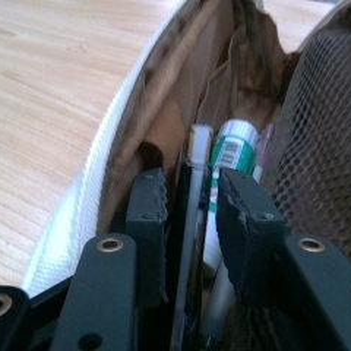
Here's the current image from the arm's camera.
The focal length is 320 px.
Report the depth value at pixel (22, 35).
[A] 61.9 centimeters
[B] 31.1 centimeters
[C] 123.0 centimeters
[B]
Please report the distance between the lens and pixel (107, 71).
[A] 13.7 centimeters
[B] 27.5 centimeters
[B]
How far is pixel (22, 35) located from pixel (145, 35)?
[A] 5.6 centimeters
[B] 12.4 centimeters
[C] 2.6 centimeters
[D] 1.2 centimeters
[B]
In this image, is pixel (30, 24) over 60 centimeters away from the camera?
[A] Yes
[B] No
[B]
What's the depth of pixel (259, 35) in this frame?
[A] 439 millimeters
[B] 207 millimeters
[B]
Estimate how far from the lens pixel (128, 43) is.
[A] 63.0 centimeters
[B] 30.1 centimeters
[B]
